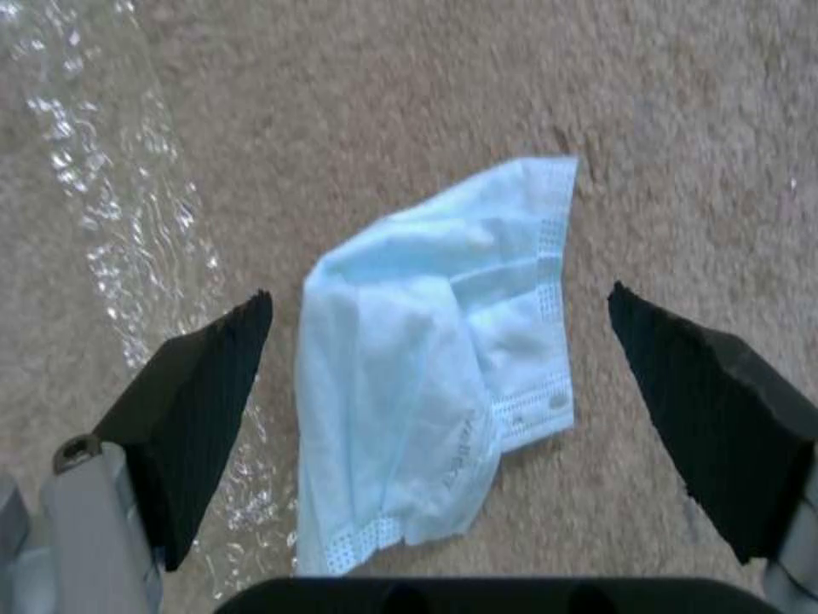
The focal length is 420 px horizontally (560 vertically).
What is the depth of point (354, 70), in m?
0.162
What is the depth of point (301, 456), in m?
0.152
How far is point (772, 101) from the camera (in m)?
0.189
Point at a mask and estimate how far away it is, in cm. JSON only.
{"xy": [434, 366], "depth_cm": 14.5}
